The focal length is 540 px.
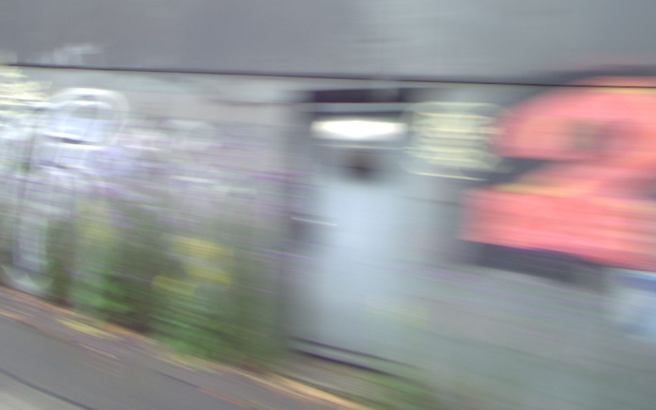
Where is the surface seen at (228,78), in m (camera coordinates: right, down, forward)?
(-0.85, -1.04, 4.53)

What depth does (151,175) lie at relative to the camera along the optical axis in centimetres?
434

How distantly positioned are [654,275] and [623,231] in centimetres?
30

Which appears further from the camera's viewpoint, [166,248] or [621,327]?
[166,248]

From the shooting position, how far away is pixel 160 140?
4.76 m

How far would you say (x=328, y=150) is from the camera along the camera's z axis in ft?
14.7

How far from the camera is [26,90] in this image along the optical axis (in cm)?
553

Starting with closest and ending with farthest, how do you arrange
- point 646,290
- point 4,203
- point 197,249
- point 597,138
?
point 646,290 → point 597,138 → point 197,249 → point 4,203

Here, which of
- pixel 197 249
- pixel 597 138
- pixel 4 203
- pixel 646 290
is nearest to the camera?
pixel 646 290

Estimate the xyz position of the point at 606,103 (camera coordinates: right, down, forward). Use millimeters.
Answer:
(1634, -588, 3477)

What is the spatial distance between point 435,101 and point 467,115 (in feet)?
0.74

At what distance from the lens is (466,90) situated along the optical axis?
3.80m

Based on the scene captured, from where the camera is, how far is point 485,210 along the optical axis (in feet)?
12.0

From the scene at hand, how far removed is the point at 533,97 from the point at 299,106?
1.68 meters

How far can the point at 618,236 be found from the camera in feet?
11.1

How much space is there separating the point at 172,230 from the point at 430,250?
7.22 feet

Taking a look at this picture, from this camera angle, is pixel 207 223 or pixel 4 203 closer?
pixel 207 223

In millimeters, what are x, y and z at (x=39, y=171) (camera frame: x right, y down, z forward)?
(-2976, -327, 5262)

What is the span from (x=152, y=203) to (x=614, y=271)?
3437 millimetres

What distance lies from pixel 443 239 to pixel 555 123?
0.96m

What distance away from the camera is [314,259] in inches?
176

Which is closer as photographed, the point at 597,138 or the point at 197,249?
the point at 597,138

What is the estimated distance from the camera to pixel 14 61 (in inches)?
220
